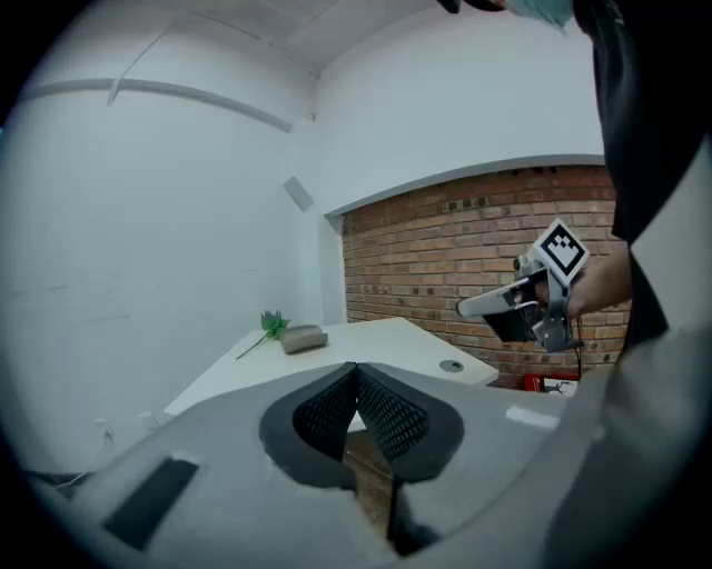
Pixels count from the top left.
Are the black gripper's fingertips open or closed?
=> The gripper is closed, with its fingertips touching.
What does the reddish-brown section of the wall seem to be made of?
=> Bricks
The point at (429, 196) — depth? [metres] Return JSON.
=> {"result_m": 0.761}
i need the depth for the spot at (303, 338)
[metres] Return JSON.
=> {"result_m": 0.536}
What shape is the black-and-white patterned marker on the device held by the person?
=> The marker is square.
